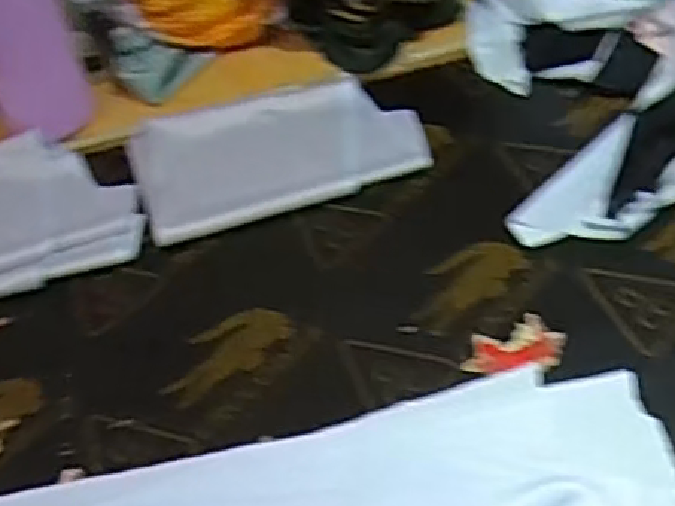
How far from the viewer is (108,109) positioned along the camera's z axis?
861mm

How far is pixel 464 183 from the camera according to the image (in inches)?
30.08

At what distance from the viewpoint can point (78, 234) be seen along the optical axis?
29.47 inches

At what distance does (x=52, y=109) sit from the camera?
0.820 m

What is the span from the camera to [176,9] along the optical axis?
0.878m

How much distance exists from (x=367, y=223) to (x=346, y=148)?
99 millimetres

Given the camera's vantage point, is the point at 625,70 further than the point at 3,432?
Yes

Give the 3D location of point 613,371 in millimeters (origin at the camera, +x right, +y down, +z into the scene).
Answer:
(196, 84, 626)

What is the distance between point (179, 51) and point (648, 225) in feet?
1.622

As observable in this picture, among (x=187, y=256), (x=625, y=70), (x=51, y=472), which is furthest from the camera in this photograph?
(x=625, y=70)

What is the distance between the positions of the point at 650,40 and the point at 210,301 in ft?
1.560

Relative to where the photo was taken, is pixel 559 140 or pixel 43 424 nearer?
pixel 43 424

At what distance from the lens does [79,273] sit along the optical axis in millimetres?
728

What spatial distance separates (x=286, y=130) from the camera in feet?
2.774

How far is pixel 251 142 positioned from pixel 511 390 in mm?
365

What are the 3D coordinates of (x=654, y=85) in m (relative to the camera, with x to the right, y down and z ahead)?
(0.292, -0.154, 0.808)

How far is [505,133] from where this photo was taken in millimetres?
806

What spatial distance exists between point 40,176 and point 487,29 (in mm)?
464

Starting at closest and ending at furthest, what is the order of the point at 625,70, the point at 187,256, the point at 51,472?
the point at 51,472 → the point at 187,256 → the point at 625,70

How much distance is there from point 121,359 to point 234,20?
1.284 ft

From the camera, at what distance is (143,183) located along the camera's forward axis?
80.6cm

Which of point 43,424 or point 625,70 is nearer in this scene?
point 43,424

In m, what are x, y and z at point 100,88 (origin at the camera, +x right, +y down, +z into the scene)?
(-0.236, -0.164, 0.868)
